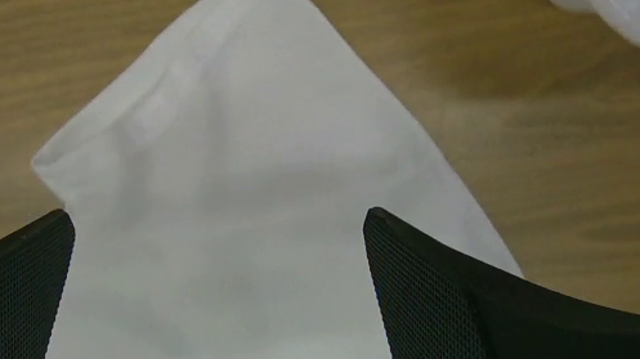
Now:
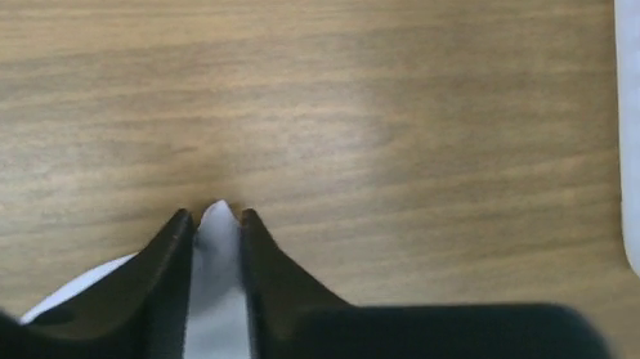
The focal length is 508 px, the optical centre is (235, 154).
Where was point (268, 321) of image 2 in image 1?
on the gripper
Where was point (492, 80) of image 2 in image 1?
out of view
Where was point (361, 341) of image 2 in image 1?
on the gripper
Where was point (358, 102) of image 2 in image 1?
out of view
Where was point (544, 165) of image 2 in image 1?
out of view
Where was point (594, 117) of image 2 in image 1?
out of view
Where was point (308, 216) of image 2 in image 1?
out of view
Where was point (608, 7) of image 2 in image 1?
out of view
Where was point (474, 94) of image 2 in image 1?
out of view
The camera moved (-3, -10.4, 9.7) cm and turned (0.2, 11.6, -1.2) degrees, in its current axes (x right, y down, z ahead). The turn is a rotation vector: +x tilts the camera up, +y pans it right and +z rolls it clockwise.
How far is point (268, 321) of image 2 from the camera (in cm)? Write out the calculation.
Match in image 1: it moves with the camera, so can't triangulate
Depth by eye ≈ 7.3 cm
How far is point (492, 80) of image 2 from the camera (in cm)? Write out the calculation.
Match in image 1: out of view, so can't triangulate
Depth by eye ≈ 16.1 cm
